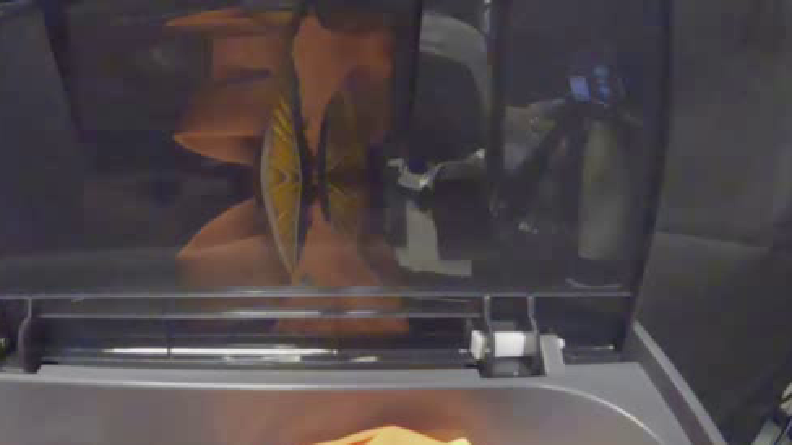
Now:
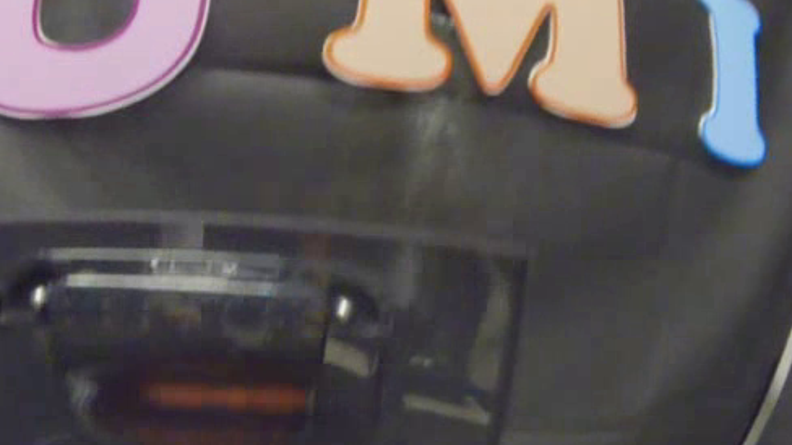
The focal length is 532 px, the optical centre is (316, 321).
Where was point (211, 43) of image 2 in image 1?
out of view
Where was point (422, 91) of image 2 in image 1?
out of view
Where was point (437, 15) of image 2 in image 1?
out of view
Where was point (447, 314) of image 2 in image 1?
out of view
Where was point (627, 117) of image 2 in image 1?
out of view
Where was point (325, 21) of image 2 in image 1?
out of view
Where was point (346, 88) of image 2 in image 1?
out of view
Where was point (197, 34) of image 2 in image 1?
out of view
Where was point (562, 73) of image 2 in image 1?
out of view
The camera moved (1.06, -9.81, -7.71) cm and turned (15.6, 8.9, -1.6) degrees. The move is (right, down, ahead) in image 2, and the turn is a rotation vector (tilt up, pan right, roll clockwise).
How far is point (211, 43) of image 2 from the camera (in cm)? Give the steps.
In image 1: out of view, so can't triangulate
Depth ≈ 38.3 cm
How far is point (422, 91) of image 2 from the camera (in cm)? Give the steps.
In image 1: out of view, so can't triangulate
Depth ≈ 41.2 cm
